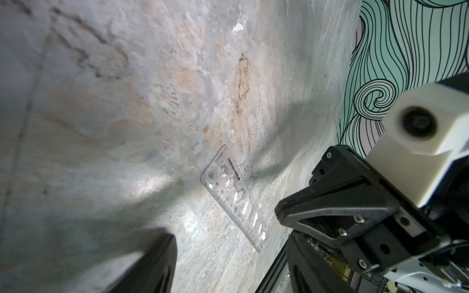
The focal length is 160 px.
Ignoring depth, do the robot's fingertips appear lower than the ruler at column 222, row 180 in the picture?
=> Yes.
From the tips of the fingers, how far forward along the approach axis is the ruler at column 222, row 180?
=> 41 millimeters.
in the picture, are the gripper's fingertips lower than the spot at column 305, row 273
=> No.
